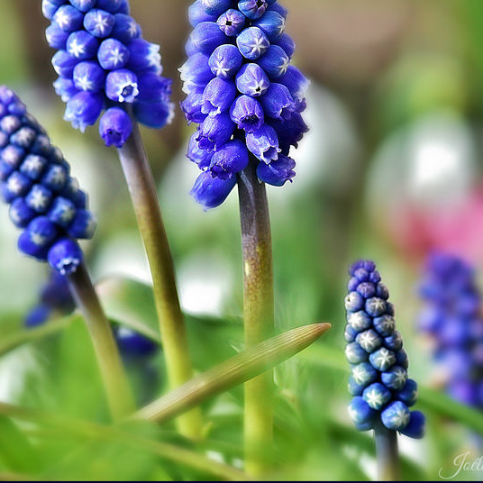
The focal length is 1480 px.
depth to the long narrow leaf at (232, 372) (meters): 0.227
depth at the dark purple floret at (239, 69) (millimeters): 218
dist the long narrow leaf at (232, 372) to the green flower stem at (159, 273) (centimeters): 2.1
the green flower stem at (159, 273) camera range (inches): 9.3
